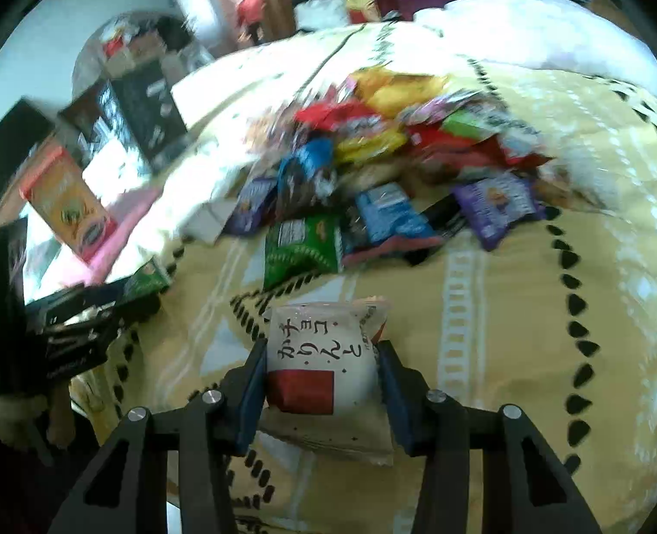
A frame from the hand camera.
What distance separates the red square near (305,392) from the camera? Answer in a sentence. Seen from the camera, the red square near (305,392) lies at a depth of 0.092 m.
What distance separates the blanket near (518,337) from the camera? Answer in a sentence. Seen from the camera, the blanket near (518,337) lies at a depth of 0.118 m.
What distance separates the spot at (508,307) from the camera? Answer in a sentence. Seen from the camera, the spot at (508,307) lies at a depth of 0.129 m.
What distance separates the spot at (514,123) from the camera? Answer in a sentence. Seen from the camera, the spot at (514,123) lies at a depth of 0.167 m.
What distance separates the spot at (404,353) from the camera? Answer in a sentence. Seen from the camera, the spot at (404,353) lies at a depth of 0.130 m.
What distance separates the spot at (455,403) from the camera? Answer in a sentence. Seen from the camera, the spot at (455,403) lies at a depth of 0.068 m.
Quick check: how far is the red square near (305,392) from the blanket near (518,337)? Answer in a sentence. Measured point to point, the red square near (305,392) and the blanket near (518,337) are 0.120 m apart.
